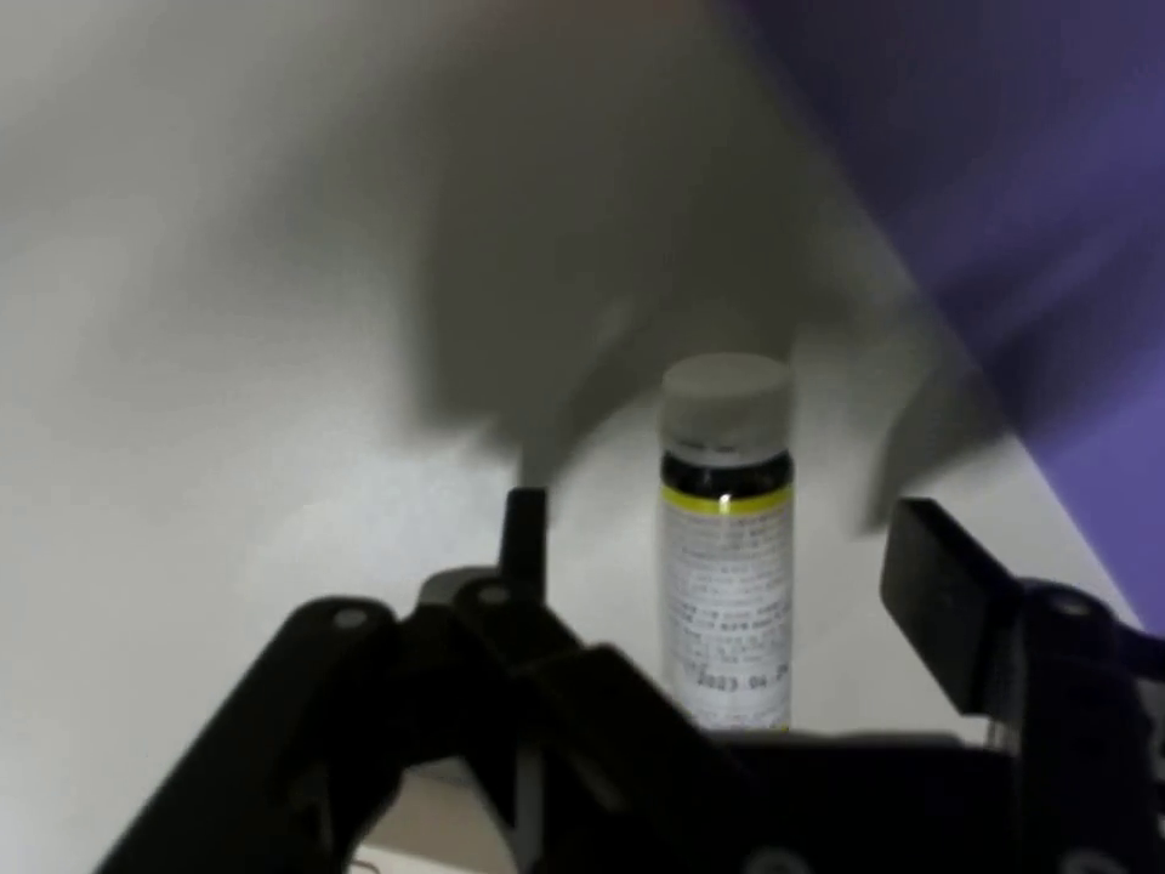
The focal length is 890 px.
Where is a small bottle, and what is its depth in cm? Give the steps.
Position in the image: (726, 532)
Endpoints: (661, 541), (791, 541)
Size in the image = 791 - 661 = 130 px
True size ≈ 2.3 cm
Distance from the camera = focal length * true size / size in the image = 890 * 2.3 / 130 = 15.7 cm
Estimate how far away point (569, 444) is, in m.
0.172
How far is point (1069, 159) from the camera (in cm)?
15.5
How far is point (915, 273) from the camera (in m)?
0.162
